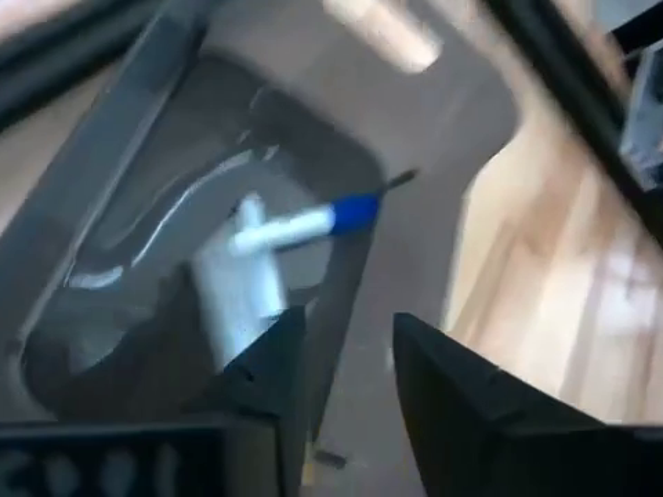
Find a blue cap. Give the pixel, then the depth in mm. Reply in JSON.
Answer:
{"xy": [355, 211], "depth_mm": 233}

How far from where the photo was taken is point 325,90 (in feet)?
0.762

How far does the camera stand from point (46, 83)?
159 millimetres

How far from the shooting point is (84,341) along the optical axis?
0.157m

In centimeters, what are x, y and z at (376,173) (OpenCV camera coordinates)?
(2.5, -4.2, 25.2)

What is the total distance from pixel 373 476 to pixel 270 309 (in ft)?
0.309

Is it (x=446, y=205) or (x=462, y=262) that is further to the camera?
(x=462, y=262)

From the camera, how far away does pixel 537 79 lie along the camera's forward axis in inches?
15.13

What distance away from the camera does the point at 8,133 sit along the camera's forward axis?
156mm

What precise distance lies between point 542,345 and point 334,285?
0.168 metres

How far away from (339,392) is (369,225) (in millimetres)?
88

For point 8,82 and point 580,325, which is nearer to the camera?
point 8,82

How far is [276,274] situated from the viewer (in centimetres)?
20.4

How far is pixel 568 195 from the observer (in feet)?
1.207

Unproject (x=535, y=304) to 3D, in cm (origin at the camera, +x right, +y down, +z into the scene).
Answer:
(13.9, 3.8, 30.9)

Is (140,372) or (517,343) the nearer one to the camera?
(140,372)

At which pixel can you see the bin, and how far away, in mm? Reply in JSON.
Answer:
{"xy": [147, 249], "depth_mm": 176}

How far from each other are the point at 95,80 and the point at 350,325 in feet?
0.504

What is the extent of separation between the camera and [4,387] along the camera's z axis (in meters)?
0.137
